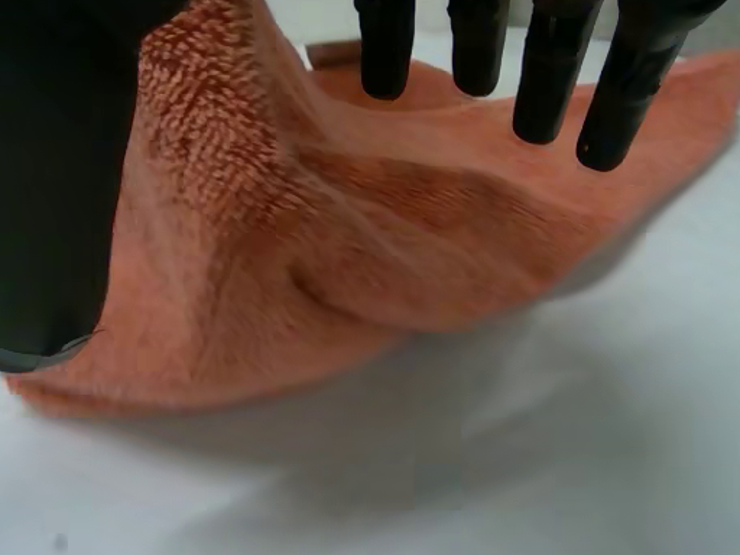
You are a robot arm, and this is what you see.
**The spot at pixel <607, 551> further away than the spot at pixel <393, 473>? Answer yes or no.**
No

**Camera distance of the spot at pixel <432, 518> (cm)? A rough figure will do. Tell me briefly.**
Approximately 16 cm.

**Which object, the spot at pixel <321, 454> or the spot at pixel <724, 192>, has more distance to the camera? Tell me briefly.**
The spot at pixel <724, 192>, I'd say.

